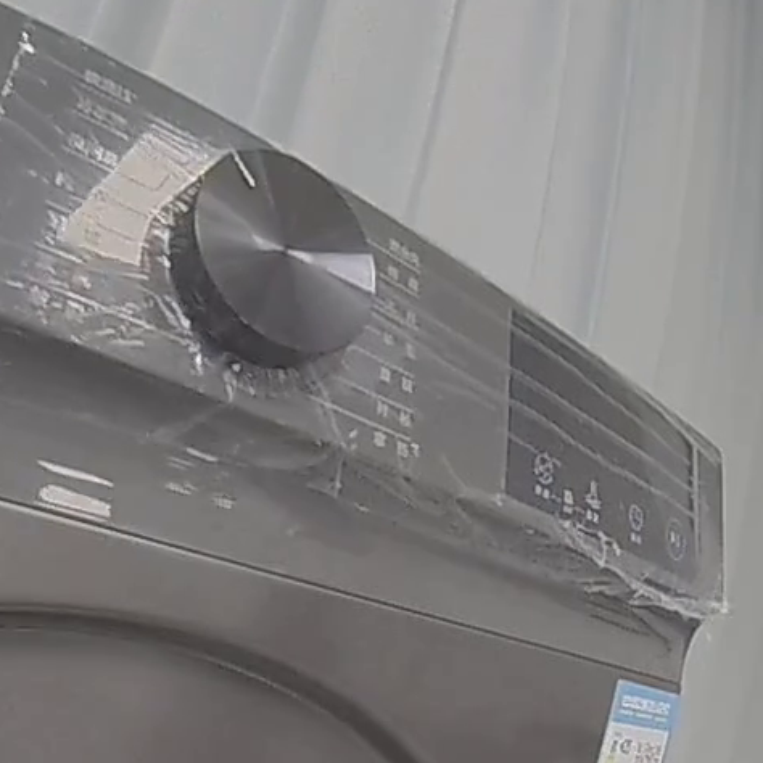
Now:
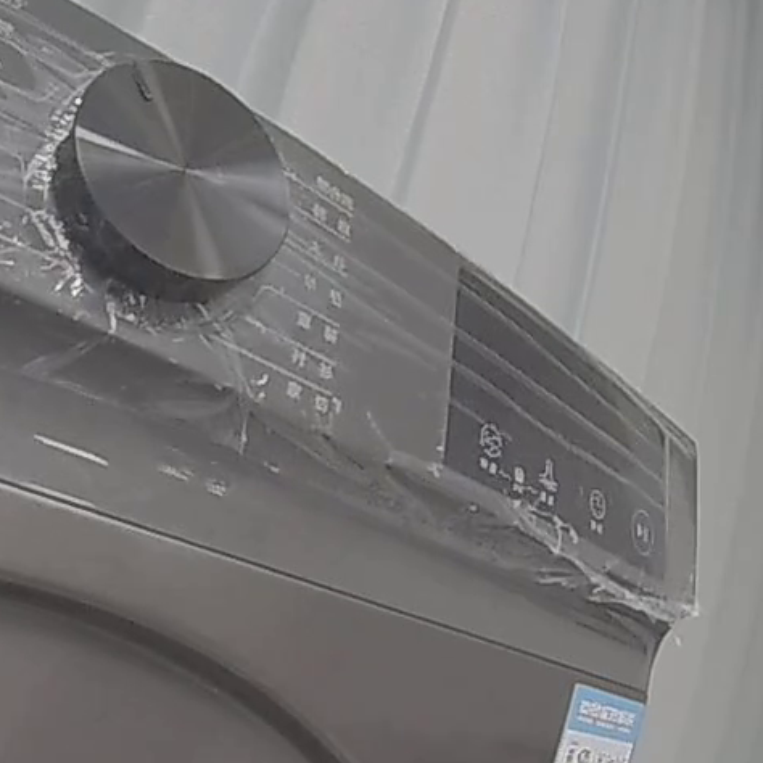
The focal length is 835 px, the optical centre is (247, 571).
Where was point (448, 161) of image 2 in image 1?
[461, 160]
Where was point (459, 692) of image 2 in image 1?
[518, 696]
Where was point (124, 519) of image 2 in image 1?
[238, 562]
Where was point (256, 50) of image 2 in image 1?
[271, 66]
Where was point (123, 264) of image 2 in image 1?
[236, 340]
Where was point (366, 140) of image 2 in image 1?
[381, 143]
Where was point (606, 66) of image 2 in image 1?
[611, 57]
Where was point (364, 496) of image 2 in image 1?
[437, 527]
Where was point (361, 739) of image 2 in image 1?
[435, 742]
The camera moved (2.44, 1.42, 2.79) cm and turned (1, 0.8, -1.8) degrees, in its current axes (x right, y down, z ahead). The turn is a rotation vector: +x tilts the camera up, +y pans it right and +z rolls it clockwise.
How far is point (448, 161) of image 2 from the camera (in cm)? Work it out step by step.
Same point in image 1: (461, 160)
Lens distortion: too large to triangulate
Depth by eye ~ 97.9 cm
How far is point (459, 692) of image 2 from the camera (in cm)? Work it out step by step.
Same point in image 1: (518, 696)
Lens distortion: too large to triangulate
Depth by eye ~ 28.1 cm
